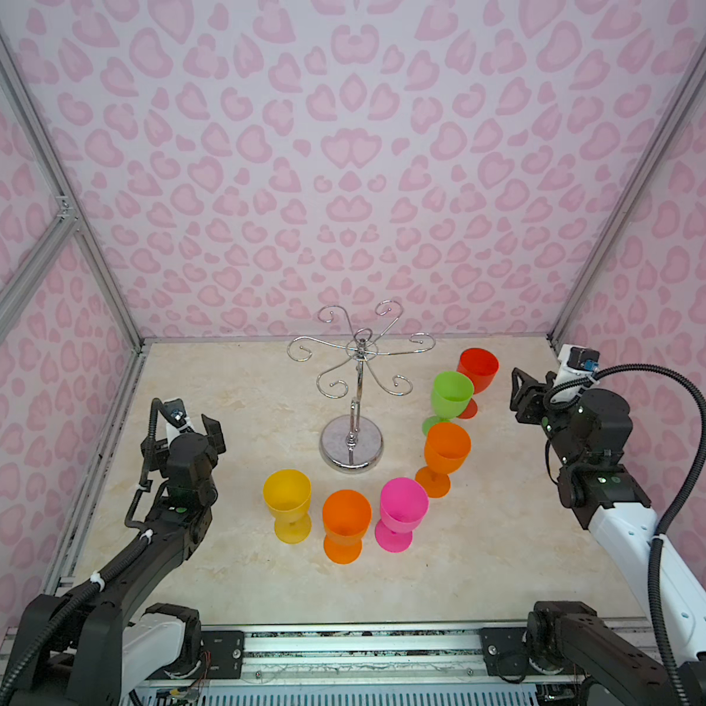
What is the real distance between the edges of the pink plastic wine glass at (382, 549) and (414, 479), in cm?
18.9
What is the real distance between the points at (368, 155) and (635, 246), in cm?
61.7
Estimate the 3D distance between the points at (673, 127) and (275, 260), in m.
0.83
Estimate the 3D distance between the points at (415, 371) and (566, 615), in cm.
64.2
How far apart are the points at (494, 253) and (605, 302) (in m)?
0.29
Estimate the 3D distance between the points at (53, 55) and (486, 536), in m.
1.19
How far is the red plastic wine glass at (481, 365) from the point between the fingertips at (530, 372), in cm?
18.1
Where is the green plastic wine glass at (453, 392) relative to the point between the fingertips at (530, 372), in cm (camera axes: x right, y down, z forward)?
-8.1, 4.2, 19.0
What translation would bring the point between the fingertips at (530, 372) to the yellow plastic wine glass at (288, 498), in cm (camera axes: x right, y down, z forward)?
-43.3, 23.9, 5.4
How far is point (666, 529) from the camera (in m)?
0.50
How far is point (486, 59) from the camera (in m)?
0.78
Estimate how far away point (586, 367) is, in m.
0.64
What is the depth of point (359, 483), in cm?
95.9
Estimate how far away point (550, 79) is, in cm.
79.9
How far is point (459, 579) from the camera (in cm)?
83.4
